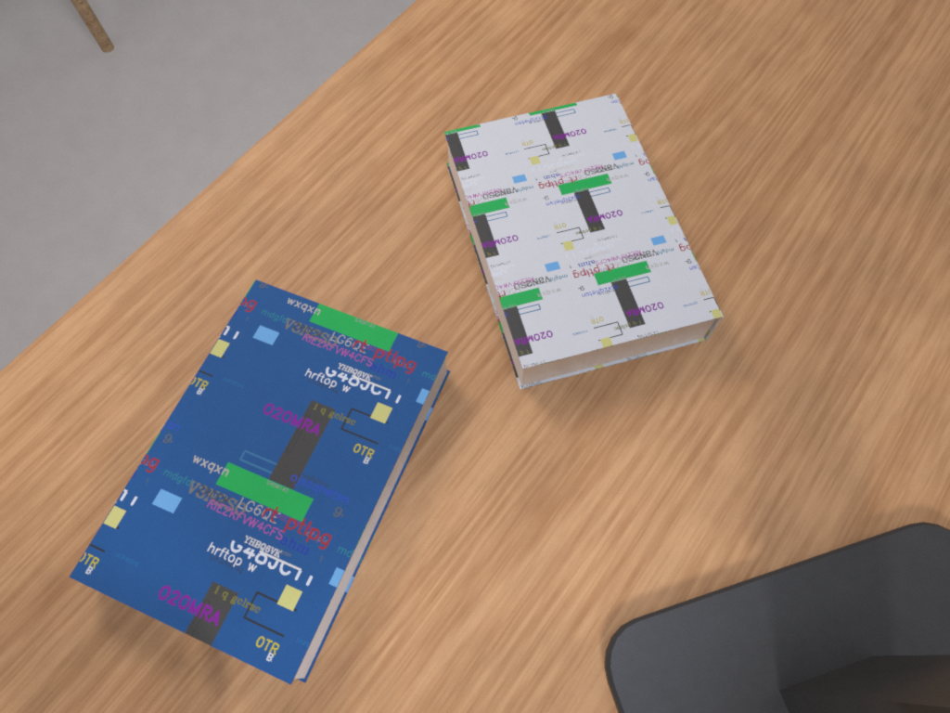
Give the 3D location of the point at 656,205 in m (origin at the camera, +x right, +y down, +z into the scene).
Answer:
(0.120, -0.100, 0.449)

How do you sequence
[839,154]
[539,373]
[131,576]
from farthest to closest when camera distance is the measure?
[839,154], [539,373], [131,576]

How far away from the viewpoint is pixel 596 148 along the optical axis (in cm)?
46.9

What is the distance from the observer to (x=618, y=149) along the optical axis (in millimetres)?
469

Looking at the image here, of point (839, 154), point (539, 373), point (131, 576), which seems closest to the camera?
point (131, 576)

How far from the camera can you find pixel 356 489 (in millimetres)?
378

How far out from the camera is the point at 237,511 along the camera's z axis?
374 millimetres

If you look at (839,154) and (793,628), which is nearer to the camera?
(793,628)

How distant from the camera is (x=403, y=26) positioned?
1.861ft

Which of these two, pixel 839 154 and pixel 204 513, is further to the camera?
pixel 839 154

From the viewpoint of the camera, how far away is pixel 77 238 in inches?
52.13

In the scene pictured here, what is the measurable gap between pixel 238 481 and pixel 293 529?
43mm

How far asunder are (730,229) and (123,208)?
125.4cm

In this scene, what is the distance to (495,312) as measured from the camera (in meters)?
0.455

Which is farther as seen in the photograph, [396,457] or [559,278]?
[559,278]

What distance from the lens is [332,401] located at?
0.399 m

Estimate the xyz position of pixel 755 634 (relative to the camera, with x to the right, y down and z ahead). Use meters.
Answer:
(0.150, 0.149, 0.364)

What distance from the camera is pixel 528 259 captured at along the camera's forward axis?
1.422 ft

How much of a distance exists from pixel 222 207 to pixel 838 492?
0.452 meters

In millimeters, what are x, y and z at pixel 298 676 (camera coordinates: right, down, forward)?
(-92, 166, 352)

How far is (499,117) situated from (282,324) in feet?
0.786

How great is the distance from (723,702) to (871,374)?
0.225 m

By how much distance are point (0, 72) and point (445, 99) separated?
4.847 ft
